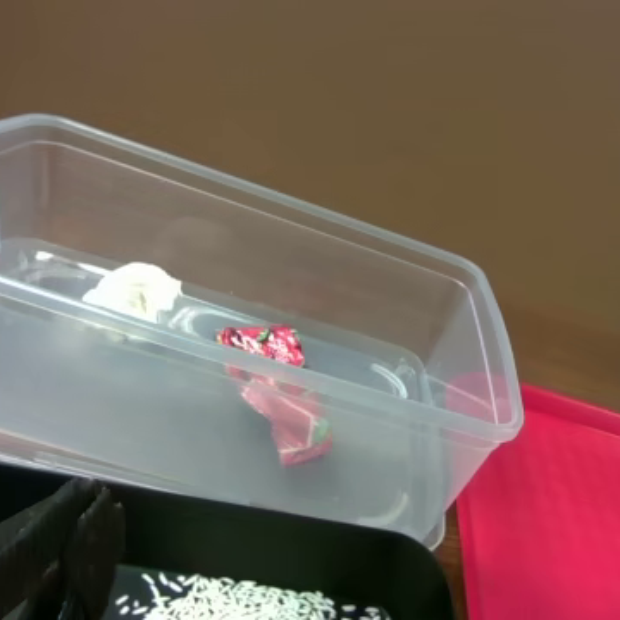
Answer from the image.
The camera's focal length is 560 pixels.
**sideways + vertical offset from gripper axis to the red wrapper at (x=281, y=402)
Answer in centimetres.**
In the end effector's frame, pointing the fingers straight at the red wrapper at (x=281, y=402) calls for a shift of 4.5cm to the left and 6.7cm down.

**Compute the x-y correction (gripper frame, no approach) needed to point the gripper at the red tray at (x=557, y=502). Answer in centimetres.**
To line the gripper up with the red tray at (x=557, y=502) in its own frame, it should move 11.3cm to the right and 20.6cm down.

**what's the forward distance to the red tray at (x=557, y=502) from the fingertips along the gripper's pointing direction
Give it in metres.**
Close to 0.208m.

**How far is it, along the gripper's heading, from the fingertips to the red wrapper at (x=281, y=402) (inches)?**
Still 5.0in.

